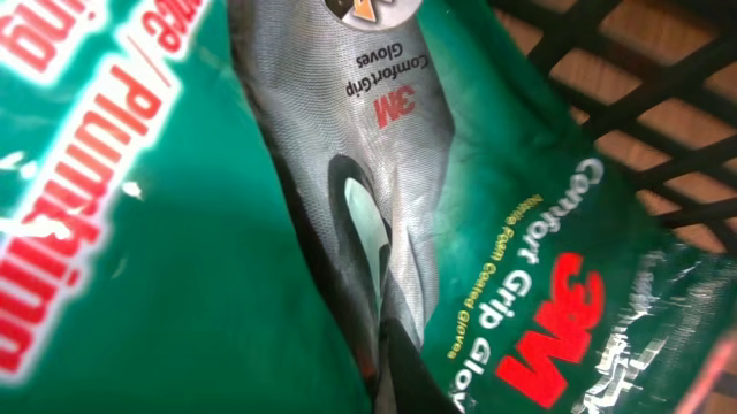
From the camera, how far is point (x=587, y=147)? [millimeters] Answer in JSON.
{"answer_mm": 146}
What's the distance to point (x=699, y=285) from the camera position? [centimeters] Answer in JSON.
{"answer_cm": 16}
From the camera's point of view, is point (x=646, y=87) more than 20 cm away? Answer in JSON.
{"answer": false}
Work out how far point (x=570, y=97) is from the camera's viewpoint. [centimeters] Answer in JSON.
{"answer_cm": 13}
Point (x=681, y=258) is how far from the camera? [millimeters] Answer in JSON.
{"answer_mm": 163}
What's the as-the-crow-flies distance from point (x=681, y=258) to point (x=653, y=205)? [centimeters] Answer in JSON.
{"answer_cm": 3}
